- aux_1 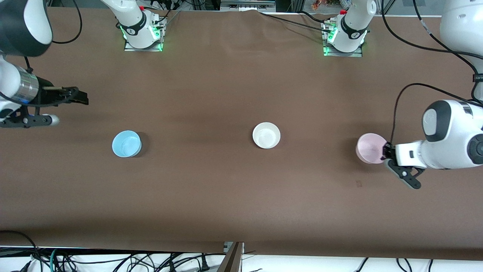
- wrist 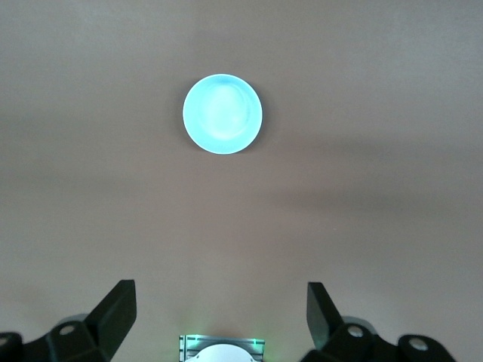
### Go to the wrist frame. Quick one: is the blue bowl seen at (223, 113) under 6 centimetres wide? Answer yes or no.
No.

